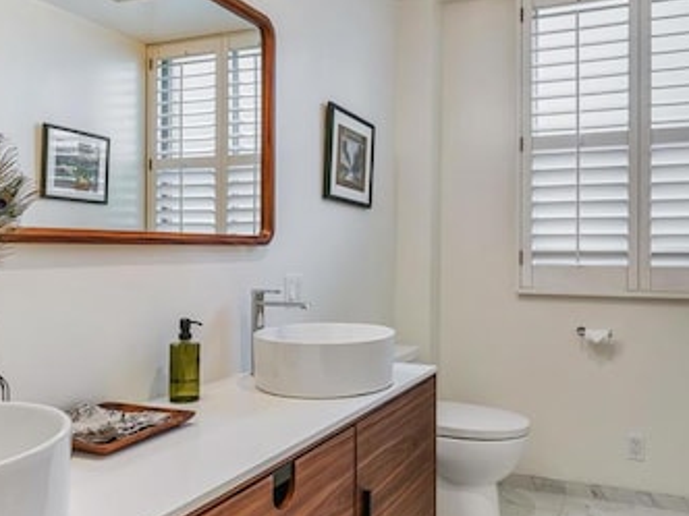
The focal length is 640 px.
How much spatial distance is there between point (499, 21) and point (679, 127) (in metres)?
0.96

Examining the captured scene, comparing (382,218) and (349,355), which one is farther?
(382,218)

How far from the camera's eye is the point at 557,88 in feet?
9.25

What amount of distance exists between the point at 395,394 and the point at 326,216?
3.08 ft

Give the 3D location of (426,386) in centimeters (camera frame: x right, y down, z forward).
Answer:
(26, 40, 195)

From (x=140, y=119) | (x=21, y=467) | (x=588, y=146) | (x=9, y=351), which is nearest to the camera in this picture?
(x=21, y=467)

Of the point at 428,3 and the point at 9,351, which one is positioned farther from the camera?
the point at 428,3

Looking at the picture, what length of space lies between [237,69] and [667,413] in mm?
2203

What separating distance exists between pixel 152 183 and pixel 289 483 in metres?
0.82

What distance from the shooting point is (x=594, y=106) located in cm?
274

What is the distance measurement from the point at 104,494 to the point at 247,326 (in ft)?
3.37

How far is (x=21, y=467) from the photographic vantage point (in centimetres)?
74

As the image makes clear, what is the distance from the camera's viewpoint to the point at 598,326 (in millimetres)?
2740

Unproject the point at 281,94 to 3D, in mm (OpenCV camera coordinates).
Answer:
(-201, -539, 2156)

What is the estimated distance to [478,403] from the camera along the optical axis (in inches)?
118

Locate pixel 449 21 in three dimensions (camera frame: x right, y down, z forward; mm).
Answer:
(513, -1138, 3085)

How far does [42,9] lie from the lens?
4.56 ft

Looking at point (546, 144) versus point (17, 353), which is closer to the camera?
point (17, 353)

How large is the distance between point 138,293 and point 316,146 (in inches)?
38.6

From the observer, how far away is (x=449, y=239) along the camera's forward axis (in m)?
3.07

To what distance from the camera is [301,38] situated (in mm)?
2284

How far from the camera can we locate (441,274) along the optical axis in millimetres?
3077

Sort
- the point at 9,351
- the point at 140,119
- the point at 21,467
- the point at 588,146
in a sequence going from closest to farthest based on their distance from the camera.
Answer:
the point at 21,467
the point at 9,351
the point at 140,119
the point at 588,146
